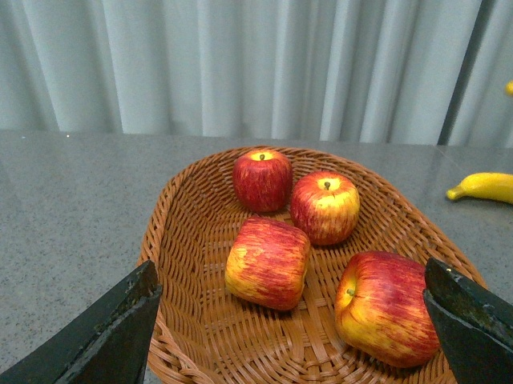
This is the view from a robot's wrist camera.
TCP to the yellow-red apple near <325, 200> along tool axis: 18.0 cm
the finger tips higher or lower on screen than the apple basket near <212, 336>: higher
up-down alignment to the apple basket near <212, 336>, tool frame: down by 13.9 cm
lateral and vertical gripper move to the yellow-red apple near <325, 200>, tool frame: right by 5.6 cm, down by 8.3 cm
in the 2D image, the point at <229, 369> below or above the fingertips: below
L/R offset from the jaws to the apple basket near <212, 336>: left by 4.1 cm
